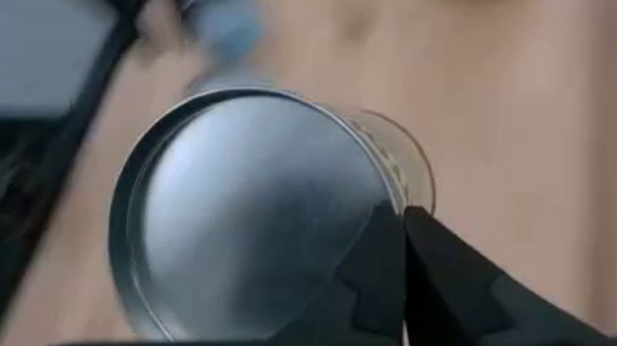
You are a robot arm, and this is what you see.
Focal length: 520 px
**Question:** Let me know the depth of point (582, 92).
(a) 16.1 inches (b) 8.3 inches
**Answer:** a

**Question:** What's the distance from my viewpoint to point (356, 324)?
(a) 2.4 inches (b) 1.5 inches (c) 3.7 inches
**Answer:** a

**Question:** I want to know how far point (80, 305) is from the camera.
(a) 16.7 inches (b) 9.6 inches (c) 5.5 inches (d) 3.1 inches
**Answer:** a

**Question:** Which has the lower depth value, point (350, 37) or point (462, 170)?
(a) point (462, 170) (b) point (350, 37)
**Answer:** a

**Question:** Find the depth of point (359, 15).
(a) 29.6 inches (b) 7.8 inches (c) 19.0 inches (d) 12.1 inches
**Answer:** c

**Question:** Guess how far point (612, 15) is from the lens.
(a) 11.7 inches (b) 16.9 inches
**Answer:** b

